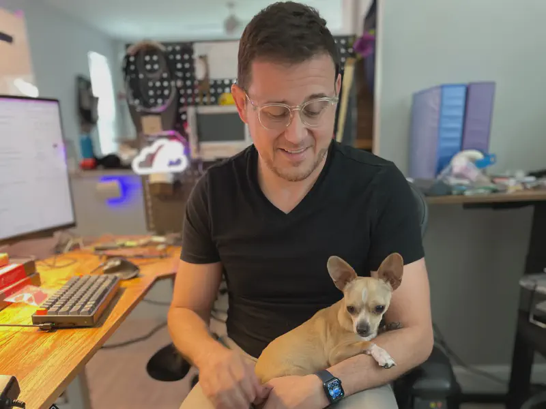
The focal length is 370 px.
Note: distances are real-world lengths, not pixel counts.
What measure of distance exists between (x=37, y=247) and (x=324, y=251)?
1.17m

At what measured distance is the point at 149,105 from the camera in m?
1.60

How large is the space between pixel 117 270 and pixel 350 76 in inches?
43.8

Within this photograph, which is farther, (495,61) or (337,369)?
(495,61)

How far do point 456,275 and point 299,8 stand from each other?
4.58 feet

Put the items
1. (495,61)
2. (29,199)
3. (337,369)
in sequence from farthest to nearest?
(495,61) > (29,199) > (337,369)

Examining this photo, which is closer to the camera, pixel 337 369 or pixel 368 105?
pixel 337 369

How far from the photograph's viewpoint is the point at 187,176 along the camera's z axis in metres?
1.56

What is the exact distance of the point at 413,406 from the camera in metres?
0.81

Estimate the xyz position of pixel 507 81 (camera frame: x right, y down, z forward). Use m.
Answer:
(0.97, -0.51, 1.52)

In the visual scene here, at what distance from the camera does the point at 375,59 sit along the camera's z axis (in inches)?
54.8

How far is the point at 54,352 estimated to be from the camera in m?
0.77

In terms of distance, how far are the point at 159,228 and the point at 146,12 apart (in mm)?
4151

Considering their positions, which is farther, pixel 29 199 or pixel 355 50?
pixel 355 50

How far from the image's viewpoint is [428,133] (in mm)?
1400

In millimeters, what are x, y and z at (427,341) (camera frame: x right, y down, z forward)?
(359, 320, 858)

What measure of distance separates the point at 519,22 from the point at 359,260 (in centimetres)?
129

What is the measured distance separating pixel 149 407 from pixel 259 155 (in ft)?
4.46

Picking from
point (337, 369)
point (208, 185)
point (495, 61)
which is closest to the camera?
point (337, 369)

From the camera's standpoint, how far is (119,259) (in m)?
1.25

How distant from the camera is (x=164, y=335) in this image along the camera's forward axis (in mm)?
2191

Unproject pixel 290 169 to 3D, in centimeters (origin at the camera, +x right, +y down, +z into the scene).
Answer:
(4, -8, 87)

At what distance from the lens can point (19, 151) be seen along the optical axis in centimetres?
122
